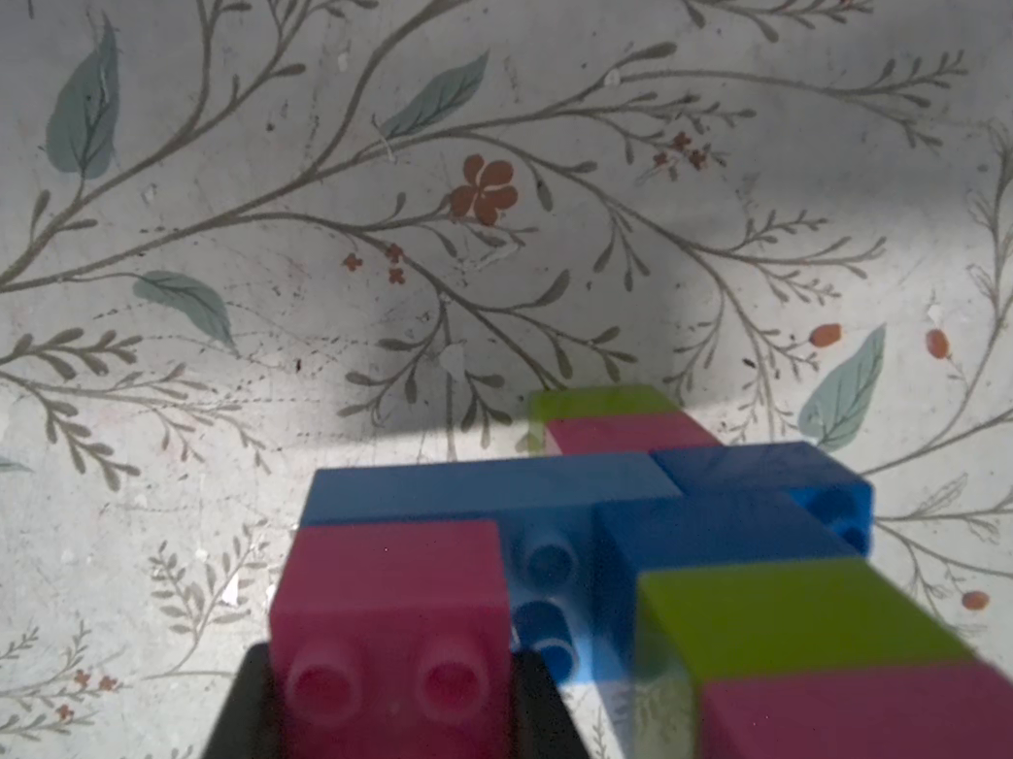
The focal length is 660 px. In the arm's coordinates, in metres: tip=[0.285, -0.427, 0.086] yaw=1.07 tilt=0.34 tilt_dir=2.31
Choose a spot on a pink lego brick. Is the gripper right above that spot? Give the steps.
Pink lego brick: at (389, 608)
Spot straight below the gripper: (433, 686)
Error right in the picture ≈ -0.006 m
Error up in the picture ≈ 0.017 m
Picture right, in the arm's axes = (cos(yaw), sin(yaw)) = (cos(1.07), sin(1.07)) = (0.480, 0.877)
Picture up, in the arm's axes = (-sin(yaw), cos(yaw)) = (-0.877, 0.480)
Move = error right * picture right + error up * picture up = -0.006 * (0.480, 0.877) + 0.017 * (-0.877, 0.480) = (-0.018, 0.003) m
New position = tip + move = (0.285, -0.427) + (-0.018, 0.003) = (0.267, -0.424) m
Distance to move = sqrt((-0.018)^2 + 0.003^2) = 0.018 m
Lined up (within 0.02 m)? 0.018 < 0.02, so yes
